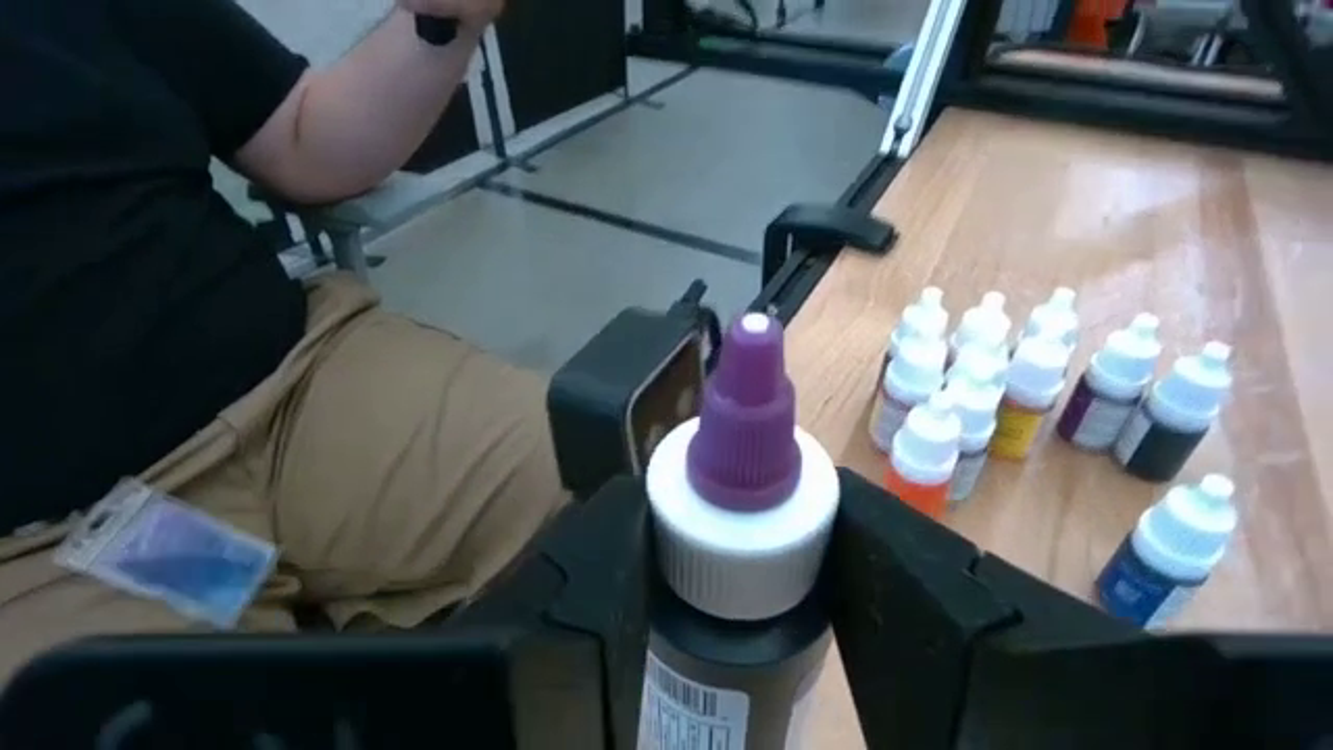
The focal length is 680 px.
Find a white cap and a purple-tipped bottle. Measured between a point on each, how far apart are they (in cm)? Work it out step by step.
White cap: at (923, 455), depth ≈ 18.4 cm
Purple-tipped bottle: at (742, 478), depth ≈ 8.7 cm
Offset across the image ≈ 6.0 cm
Depth offset = 18.4 - 8.7 = 9.7 cm
Distance = sqrt(offset across the image^2 + depth offset^2) = sqrt(6.0^2 + 9.7^2) = 11.4 cm
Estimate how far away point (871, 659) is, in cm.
8.5
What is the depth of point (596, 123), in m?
2.746
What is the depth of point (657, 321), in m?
0.199
